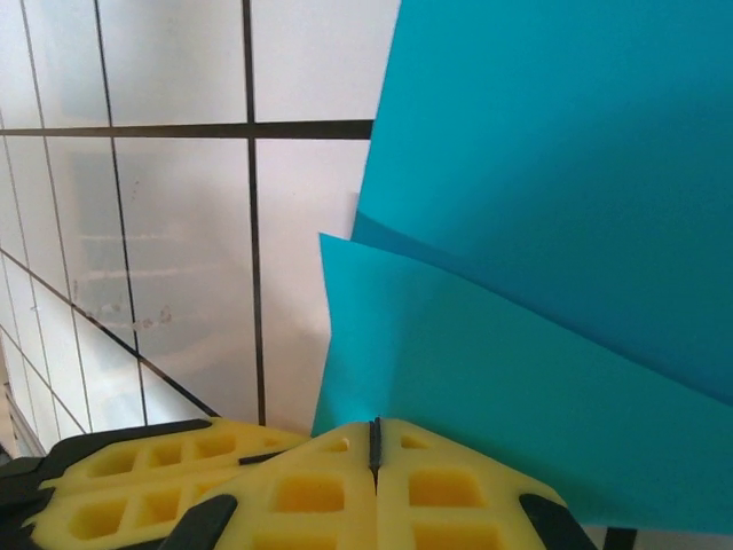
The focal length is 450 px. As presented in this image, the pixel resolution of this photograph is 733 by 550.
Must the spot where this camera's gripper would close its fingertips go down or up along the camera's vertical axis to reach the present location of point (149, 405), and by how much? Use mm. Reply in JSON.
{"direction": "down", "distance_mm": 25}

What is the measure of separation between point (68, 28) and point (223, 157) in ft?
0.431

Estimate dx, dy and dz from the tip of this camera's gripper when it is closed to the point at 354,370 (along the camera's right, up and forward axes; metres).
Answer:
(-0.005, 0.013, 0.012)

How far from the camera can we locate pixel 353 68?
92 millimetres

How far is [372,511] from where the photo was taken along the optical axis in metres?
0.060

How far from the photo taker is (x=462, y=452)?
0.075m

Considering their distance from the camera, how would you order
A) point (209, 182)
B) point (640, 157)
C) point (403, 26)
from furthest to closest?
1. point (209, 182)
2. point (403, 26)
3. point (640, 157)

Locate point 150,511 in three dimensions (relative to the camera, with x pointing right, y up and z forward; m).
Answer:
(-0.047, -0.051, 0.098)

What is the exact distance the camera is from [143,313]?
19.7 centimetres

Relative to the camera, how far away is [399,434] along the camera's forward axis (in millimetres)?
82

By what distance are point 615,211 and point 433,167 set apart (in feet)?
0.104

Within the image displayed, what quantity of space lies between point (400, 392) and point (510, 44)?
67mm

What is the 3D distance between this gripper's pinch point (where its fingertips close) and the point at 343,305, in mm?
31

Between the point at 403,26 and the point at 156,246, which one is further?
the point at 156,246

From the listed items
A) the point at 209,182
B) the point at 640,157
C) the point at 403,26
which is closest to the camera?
the point at 640,157

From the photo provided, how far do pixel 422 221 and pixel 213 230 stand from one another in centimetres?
8.1

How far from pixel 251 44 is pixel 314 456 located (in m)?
0.099

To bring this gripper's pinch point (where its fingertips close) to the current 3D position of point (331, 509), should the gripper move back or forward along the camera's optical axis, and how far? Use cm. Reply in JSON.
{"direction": "back", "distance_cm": 2.0}

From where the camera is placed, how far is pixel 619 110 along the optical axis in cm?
6.2

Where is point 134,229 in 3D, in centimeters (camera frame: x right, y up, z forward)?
(-9.6, 2.1, 18.6)

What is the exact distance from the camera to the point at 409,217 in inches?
3.48

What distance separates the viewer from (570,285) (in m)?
0.070

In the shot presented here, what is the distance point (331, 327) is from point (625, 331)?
6.5 centimetres

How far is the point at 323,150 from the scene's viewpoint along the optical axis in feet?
0.338

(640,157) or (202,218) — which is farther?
(202,218)

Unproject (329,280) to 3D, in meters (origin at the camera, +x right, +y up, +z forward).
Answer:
(-0.009, 0.000, 0.107)

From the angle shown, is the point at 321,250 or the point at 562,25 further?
the point at 321,250
